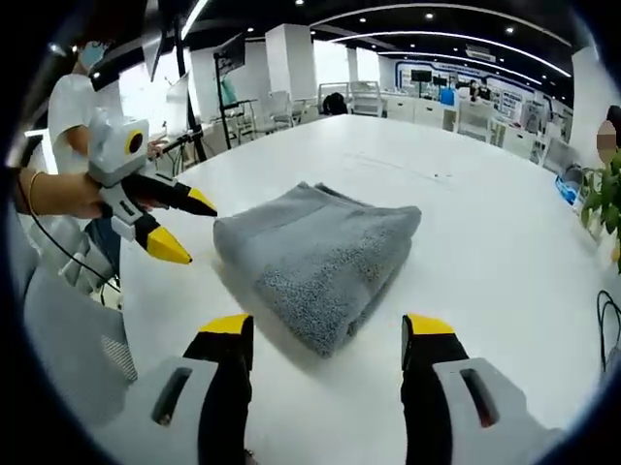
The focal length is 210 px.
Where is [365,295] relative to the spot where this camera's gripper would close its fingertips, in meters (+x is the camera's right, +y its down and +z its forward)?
(0.025, 0.003, 0.035)

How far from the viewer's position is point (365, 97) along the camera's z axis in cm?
246.1

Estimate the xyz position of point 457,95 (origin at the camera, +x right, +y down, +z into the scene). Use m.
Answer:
(2.037, -1.968, 2.100)

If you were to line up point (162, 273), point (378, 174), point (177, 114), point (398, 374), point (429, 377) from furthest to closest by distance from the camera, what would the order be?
point (177, 114), point (378, 174), point (162, 273), point (398, 374), point (429, 377)

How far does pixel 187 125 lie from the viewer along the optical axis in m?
0.577

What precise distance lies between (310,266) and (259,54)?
5501mm

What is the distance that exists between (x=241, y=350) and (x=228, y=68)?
83.69 inches

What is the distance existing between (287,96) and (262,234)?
348.5 cm

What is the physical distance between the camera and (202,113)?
3.423m

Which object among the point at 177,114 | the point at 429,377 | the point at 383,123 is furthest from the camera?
the point at 383,123

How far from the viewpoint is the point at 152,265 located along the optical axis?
0.812ft

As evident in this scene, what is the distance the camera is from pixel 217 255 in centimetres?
25.8

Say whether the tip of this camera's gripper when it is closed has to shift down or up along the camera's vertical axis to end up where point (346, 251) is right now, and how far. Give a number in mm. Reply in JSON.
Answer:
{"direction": "up", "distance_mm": 34}

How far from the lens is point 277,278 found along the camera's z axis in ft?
0.540

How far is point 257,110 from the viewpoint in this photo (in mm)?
4158

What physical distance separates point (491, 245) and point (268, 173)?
1.503 ft

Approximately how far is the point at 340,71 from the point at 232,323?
625.6cm

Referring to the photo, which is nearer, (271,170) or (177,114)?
(271,170)

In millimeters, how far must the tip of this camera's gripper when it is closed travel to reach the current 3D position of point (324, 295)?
24

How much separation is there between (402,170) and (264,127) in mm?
3005

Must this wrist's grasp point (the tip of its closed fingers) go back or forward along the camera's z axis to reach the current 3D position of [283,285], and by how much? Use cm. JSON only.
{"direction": "forward", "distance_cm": 3.1}

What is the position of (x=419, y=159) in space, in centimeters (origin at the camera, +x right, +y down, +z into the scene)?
(24.8, -17.0, 46.0)

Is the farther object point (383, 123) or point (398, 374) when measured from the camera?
point (383, 123)

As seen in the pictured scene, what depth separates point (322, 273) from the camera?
0.162m

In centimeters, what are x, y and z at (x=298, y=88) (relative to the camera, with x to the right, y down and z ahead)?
(-49.0, -293.0, 364.2)

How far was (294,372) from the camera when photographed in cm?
14.0
